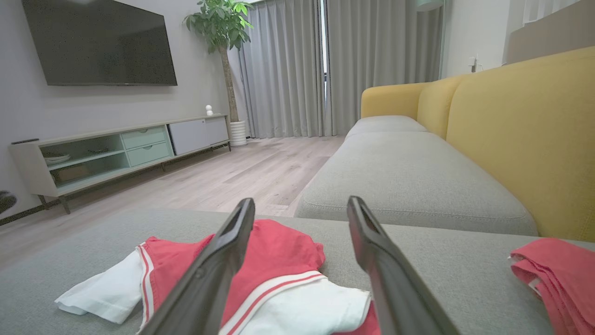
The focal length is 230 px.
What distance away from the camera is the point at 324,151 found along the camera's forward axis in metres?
2.65

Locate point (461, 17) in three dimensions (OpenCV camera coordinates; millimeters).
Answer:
(1534, -1589, 2066)

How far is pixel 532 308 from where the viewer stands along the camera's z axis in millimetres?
220

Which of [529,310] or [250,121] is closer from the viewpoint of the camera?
[529,310]

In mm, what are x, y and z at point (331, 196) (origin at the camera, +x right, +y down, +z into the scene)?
(91, 27, 619)

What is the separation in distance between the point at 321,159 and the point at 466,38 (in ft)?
5.44

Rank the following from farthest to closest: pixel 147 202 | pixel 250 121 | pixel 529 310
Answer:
pixel 250 121 → pixel 147 202 → pixel 529 310

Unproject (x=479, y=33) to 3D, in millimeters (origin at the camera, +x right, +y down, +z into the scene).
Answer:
(1371, -1161, 1664)

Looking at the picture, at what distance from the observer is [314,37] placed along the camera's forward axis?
3.27 metres

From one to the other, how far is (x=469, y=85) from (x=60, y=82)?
2.65 meters

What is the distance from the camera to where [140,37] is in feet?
7.00

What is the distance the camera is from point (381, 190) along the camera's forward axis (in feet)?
1.96

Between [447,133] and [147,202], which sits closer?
[447,133]

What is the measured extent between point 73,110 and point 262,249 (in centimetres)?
242.2

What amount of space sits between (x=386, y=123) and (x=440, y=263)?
177.3 centimetres

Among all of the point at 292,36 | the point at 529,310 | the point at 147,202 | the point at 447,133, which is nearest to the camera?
the point at 529,310

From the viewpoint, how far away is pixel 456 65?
2.21 m

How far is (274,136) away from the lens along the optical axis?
4.01 m

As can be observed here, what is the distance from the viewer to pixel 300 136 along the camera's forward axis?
3847mm

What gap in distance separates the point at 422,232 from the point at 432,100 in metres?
1.67

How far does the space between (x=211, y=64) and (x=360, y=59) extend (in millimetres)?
2087

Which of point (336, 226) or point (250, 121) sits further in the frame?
point (250, 121)

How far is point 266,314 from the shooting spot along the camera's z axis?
20.6cm
